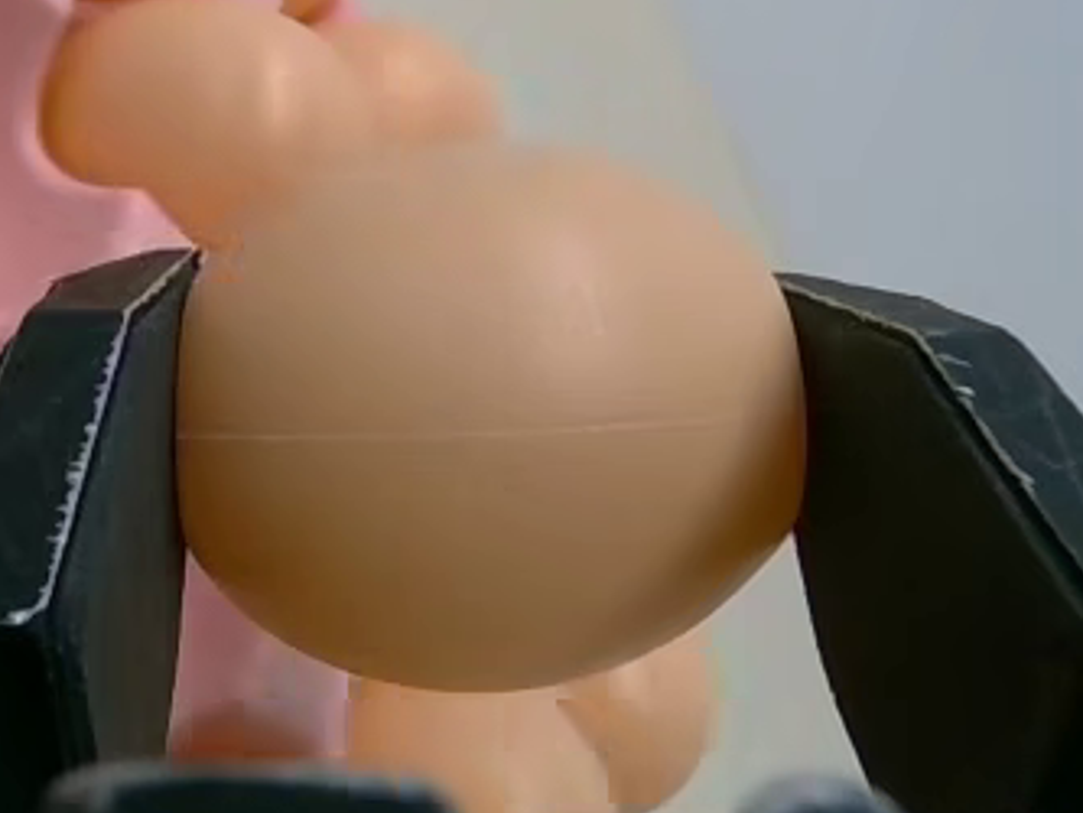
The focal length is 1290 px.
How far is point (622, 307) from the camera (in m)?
0.09
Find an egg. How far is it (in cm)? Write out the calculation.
Position in the image: (489, 395)
Edge pixels: (180, 417), (801, 417)
Span in pixels = 801 - 180 = 621 px
Physical span: about 4.3 cm
Depth = focal length * physical span / span in pixels = 1290 * 4.3 / 621 = 8.9 cm
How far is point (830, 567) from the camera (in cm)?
8.8
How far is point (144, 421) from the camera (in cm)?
8.1
